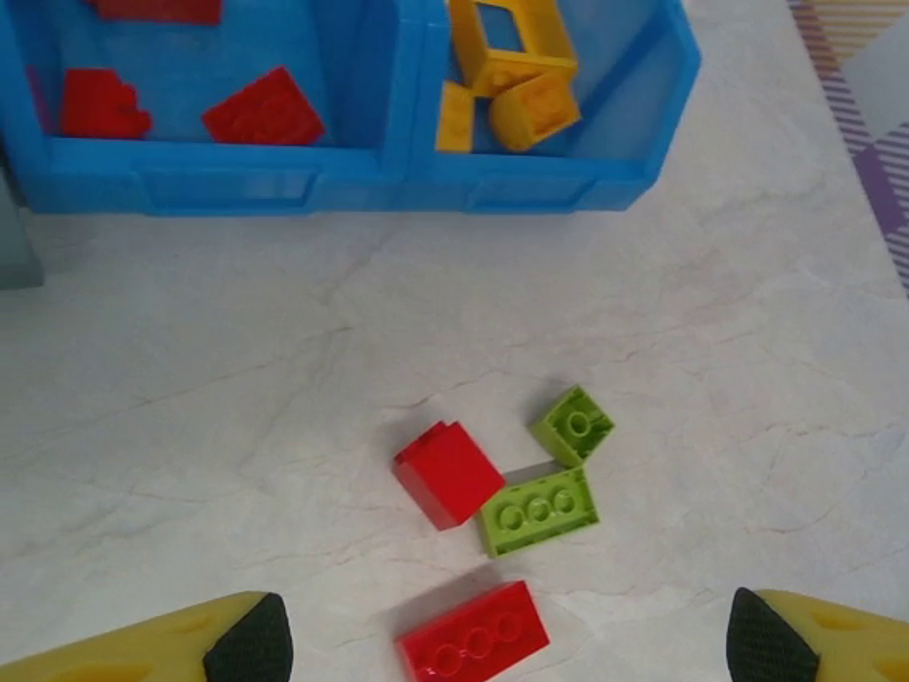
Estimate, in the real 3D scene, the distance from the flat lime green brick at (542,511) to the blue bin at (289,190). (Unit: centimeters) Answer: The flat lime green brick at (542,511) and the blue bin at (289,190) sit about 19.8 centimetres from each other.
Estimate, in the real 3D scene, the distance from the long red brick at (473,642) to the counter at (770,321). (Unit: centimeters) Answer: The long red brick at (473,642) and the counter at (770,321) sit about 31.3 centimetres from each other.
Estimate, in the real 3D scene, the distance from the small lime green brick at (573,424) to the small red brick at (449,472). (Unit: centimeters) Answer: The small lime green brick at (573,424) and the small red brick at (449,472) sit about 8.4 centimetres from each other.
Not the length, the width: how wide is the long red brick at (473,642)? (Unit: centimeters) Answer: The span of the long red brick at (473,642) from edge to edge is 3.5 centimetres.
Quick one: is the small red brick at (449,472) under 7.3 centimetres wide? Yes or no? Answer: Yes
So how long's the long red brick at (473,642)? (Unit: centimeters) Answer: The longest visible dimension of the long red brick at (473,642) is 6.6 centimetres.
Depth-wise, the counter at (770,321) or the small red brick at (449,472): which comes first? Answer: Of the small red brick at (449,472) and the counter at (770,321), the one nearer the lens is the small red brick.
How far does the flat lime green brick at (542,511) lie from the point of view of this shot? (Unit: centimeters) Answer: The z-distance from the camera to the flat lime green brick at (542,511) is 32.6 centimetres.
